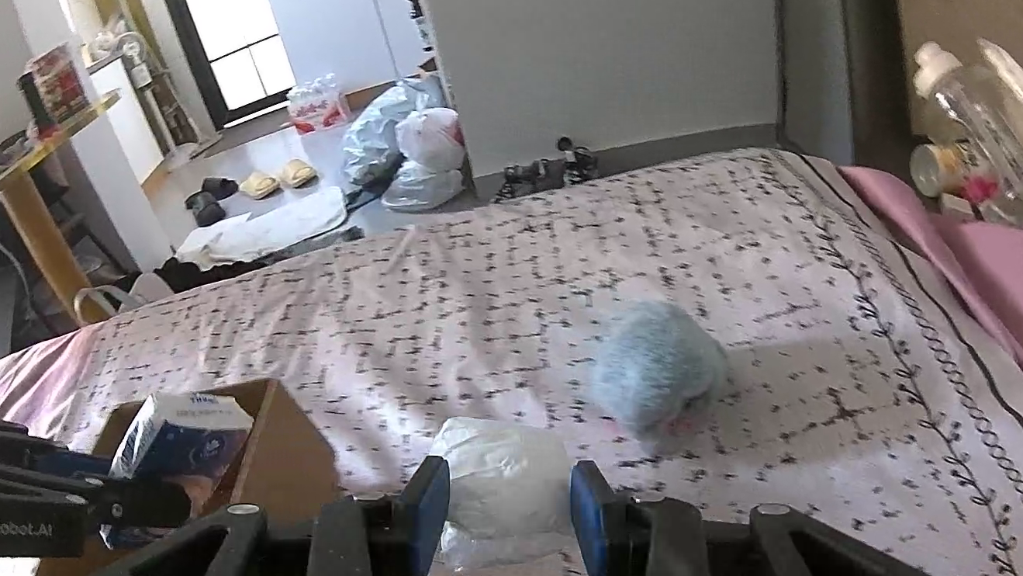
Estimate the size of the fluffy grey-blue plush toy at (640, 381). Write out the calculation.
Real span ≈ 7.6 cm
Endpoints: (609, 413), (697, 324)
Span in the image = sqrt((697 - 609)^2 + (413 - 324)^2) = 125 px
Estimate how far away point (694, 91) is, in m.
1.476
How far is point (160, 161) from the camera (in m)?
2.628
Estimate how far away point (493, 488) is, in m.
0.136
